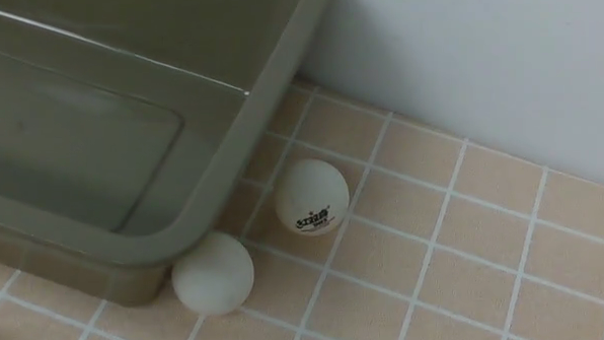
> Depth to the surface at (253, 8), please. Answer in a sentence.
The surface at (253, 8) has a depth from the camera of 519 millimeters.
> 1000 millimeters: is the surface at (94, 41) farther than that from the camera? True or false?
false
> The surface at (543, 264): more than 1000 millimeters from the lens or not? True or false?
false
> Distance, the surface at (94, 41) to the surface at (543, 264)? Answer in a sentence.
A string stretched from the surface at (94, 41) to the surface at (543, 264) would measure 298 millimeters.
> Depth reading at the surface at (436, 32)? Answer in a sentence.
The surface at (436, 32) has a depth from the camera of 513 millimeters.
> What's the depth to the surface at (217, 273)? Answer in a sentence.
The surface at (217, 273) sits 430 millimeters from the camera.
